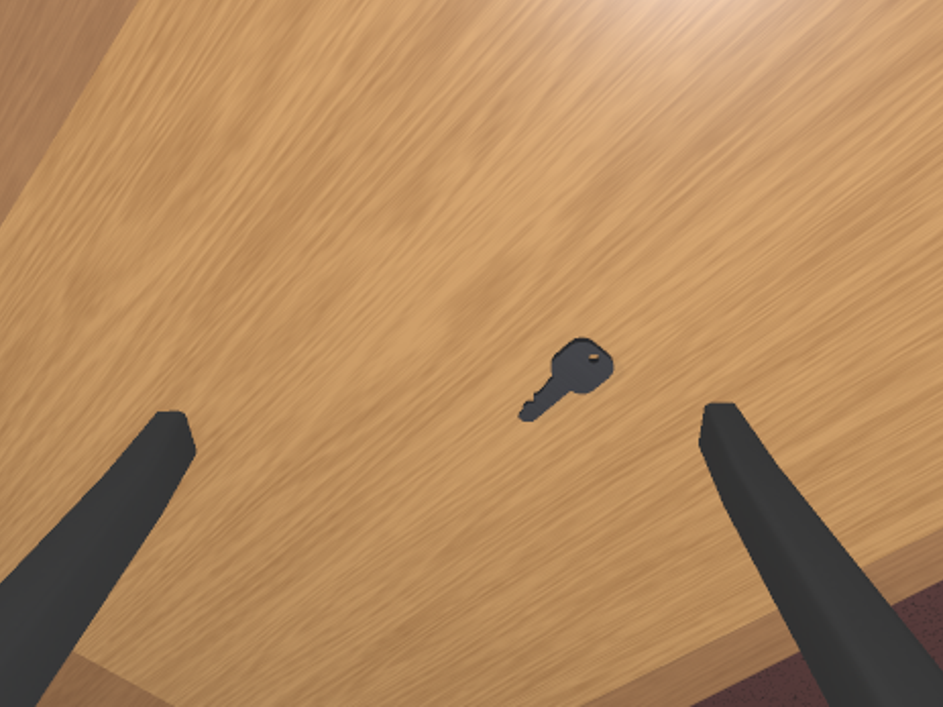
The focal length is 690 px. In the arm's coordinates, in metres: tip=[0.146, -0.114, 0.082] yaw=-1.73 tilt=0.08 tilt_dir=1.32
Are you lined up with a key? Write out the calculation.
Key: pixel (569, 375)
Spot straight below the gripper: (488, 213)
Error right in the picture: about 0.028 m
Error up in the picture: about -0.061 m
Picture right, in the arm's axes = (cos(yaw), sin(yaw)) = (cos(-1.73), sin(-1.73)) = (-0.159, -0.987)
Picture up, in the arm's axes = (-sin(yaw), cos(yaw)) = (0.987, -0.159)
Move = error right * picture right + error up * picture up = 0.028 * (-0.159, -0.987) + (-0.061) * (0.987, -0.159) = (-0.065, -0.018) m
Goal = tip + move = (0.146, -0.114) + (-0.065, -0.018) = (0.081, -0.132) m
Distance to move = sqrt((-0.065)^2 + (-0.018)^2) = 0.067 m
Lined up (within 0.02 m)? 0.067 >= 0.02, so no
